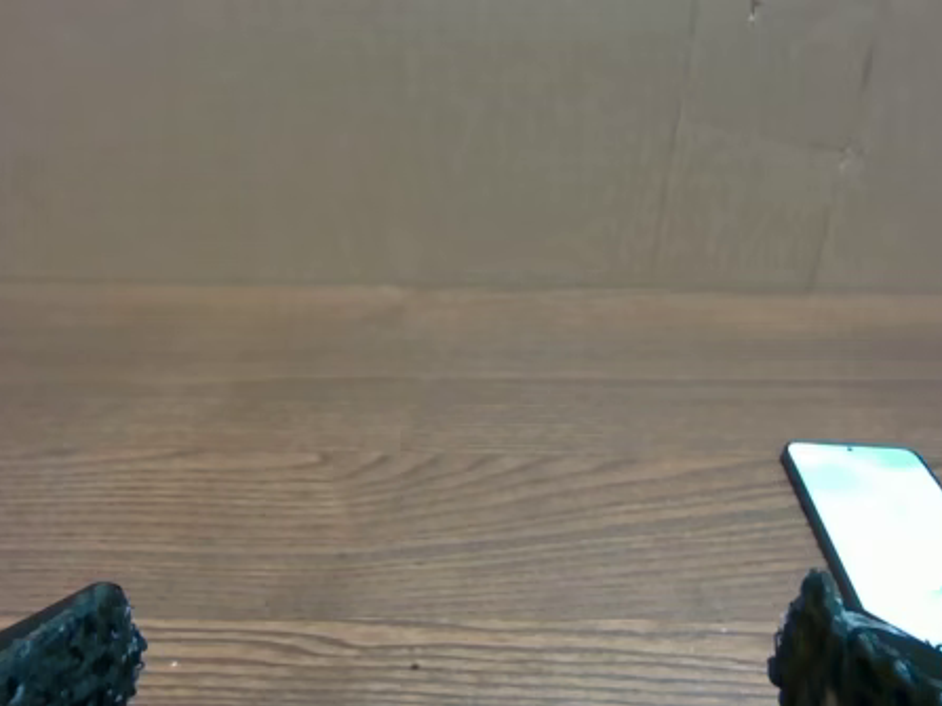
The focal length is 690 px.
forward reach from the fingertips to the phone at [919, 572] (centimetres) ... 17.4
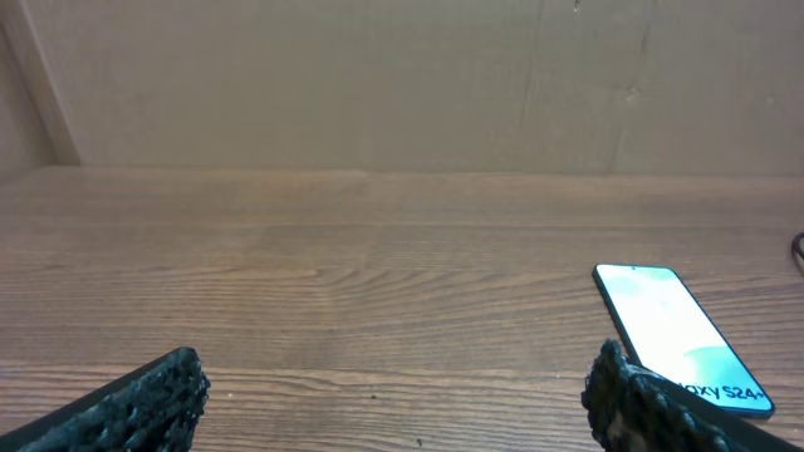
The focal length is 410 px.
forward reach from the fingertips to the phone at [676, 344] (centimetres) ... 17.0
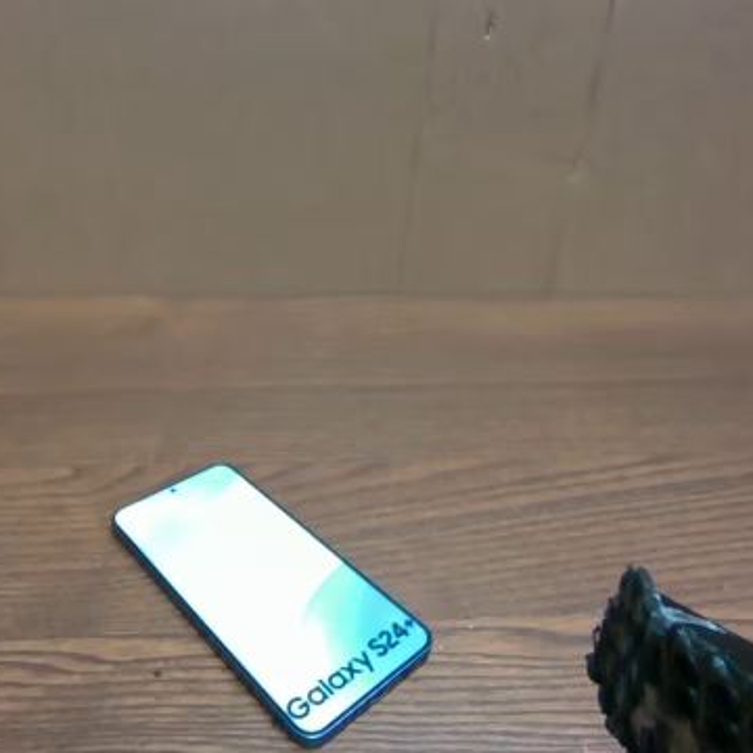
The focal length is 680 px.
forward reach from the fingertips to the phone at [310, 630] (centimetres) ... 14.5
